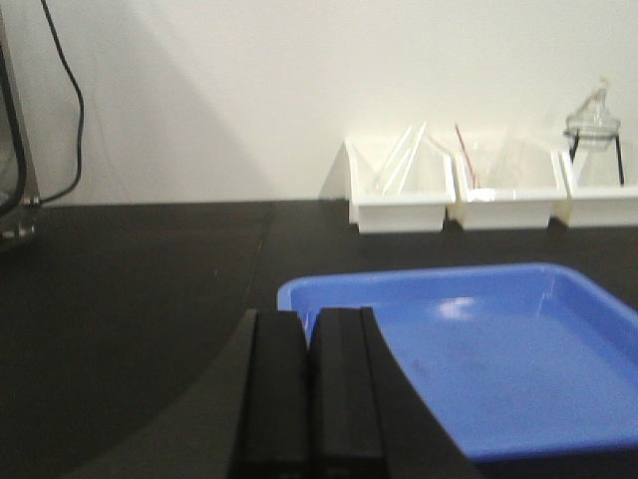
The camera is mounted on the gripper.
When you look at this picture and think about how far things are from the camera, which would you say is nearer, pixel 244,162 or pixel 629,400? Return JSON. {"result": "pixel 629,400"}
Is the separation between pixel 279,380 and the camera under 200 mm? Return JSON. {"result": true}
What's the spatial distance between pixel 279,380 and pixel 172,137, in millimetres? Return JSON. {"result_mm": 906}
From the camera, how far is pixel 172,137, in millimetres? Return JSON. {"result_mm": 944}
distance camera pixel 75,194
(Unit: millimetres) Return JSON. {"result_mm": 977}
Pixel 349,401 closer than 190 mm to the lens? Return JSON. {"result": true}
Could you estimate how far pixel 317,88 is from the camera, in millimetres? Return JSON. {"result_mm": 912}
